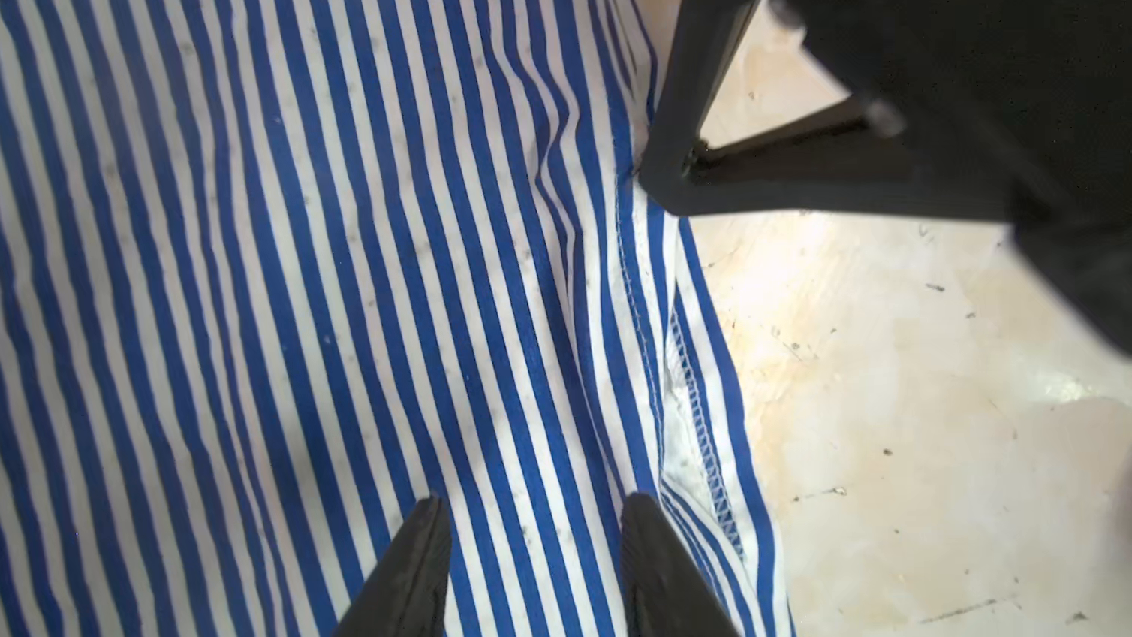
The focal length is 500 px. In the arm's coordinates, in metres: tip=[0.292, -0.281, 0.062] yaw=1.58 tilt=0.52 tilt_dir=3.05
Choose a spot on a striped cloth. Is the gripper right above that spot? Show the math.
Striped cloth: at (245, 264)
Where the gripper would land: (516, 443)
Error right in the image ≈ -0.076 m
Error up in the image ≈ 0.048 m
Image right, in the arm's axes = (cos(yaw), sin(yaw)) = (cos(1.58), sin(1.58)) = (-0.009, 1.000)
Image up, in the arm's axes = (-sin(yaw), cos(yaw)) = (-1.000, -0.009)
Move = error right × image right + error up × image up = -0.076 × (-0.009, 1.000) + 0.048 × (-1.000, -0.009) = (-0.047, -0.076) m
Goal = tip + move = (0.292, -0.281) + (-0.047, -0.076) = (0.245, -0.357) m
Length of the move = √((-0.047)² + (-0.076)²) = 0.089 m
Lined up (within 0.02 m)? 0.089 ≥ 0.02, so no
